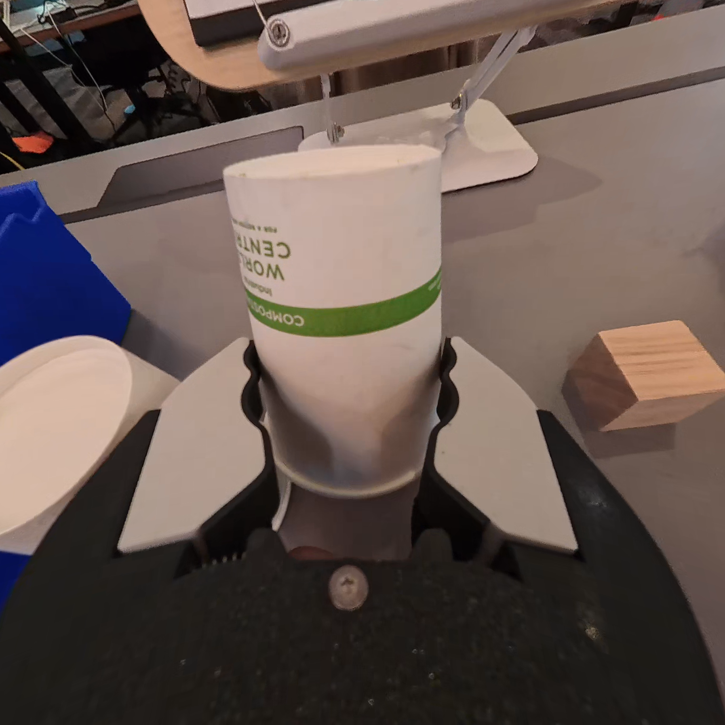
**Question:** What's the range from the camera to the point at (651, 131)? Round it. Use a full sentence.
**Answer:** The point at (651, 131) sits 31cm from the camera.

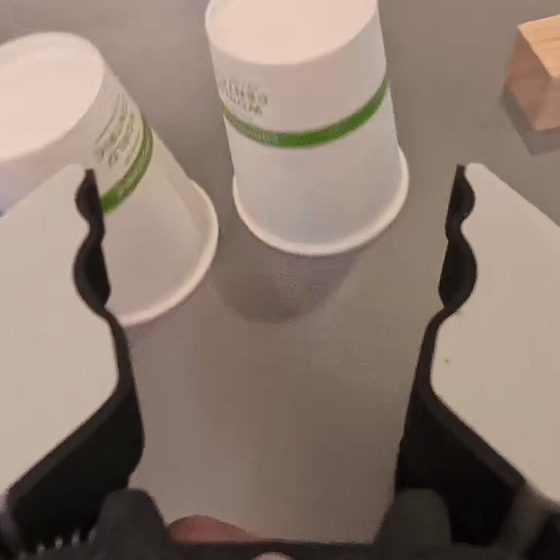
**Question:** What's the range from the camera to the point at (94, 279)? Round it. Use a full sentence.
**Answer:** The point at (94, 279) sits 10cm from the camera.

